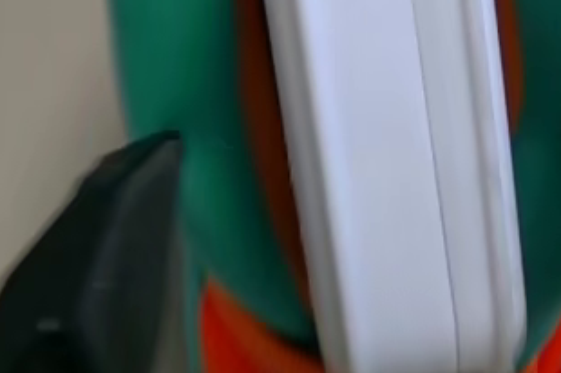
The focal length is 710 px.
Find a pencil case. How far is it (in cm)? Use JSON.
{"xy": [384, 75], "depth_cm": 10.5}
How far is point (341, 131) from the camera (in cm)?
10.6
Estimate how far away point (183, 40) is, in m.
0.12
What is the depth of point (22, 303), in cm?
8.0
